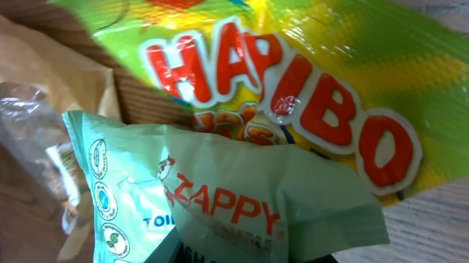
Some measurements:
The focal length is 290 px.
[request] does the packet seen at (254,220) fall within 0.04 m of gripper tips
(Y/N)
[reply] Y.
